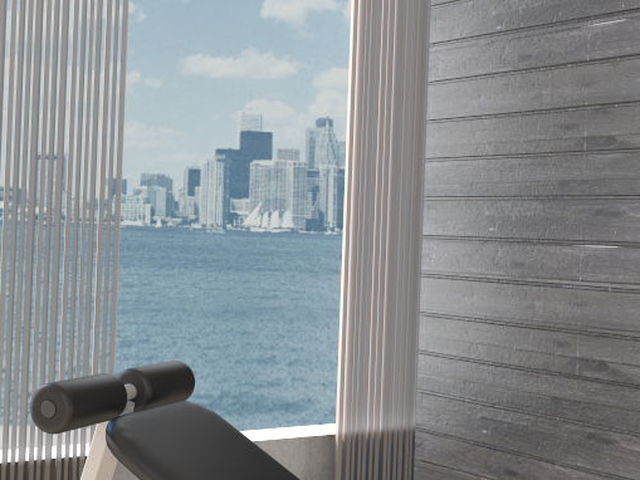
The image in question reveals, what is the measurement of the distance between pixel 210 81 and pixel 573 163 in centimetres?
3003

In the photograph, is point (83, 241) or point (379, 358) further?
point (379, 358)

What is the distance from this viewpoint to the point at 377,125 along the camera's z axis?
13.7ft

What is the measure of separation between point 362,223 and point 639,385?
1.37 metres

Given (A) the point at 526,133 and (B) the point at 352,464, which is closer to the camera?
(A) the point at 526,133

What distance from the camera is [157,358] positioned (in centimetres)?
3253

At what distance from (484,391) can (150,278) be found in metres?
29.5

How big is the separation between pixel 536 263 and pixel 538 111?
1.47 ft

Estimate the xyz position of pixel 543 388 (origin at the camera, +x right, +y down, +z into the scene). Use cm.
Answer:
(64, 43, 329)

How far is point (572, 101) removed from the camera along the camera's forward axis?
3.24m

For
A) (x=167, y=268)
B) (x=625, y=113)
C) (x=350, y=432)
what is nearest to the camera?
(x=625, y=113)

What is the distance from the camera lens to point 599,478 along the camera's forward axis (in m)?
3.14

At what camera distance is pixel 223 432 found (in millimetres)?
2000

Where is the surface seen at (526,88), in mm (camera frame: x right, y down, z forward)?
(610, -451, 3373)

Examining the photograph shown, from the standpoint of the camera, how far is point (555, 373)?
3269mm

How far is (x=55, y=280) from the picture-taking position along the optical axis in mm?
3393

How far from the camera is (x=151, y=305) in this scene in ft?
107

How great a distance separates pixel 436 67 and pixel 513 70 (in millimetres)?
332

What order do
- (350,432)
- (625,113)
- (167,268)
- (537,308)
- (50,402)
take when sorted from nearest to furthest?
(50,402)
(625,113)
(537,308)
(350,432)
(167,268)

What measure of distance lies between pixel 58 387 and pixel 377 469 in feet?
8.58

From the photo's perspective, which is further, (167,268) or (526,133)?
(167,268)

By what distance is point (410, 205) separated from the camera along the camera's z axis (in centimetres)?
429

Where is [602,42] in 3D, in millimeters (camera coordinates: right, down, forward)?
(780, -550, 3160)
